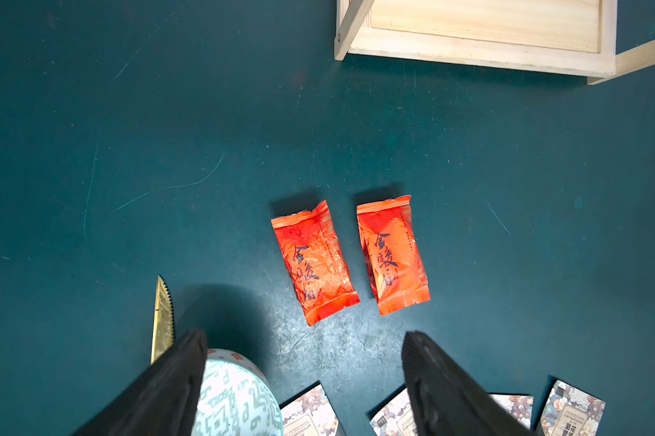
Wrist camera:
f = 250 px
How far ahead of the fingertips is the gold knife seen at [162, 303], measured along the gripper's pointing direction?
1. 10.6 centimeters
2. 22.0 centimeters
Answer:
1
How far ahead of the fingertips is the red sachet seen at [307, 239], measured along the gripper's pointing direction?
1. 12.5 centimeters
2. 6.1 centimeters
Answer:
1
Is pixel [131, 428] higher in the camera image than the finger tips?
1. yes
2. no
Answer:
2
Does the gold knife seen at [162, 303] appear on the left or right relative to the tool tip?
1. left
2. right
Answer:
1
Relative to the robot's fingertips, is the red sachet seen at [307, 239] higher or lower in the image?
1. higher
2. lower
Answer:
1
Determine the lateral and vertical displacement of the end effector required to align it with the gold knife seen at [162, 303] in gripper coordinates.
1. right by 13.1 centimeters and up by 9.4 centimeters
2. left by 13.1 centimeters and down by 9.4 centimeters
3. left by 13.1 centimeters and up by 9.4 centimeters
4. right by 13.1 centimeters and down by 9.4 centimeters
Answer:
2
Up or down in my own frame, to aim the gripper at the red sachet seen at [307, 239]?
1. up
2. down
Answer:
2
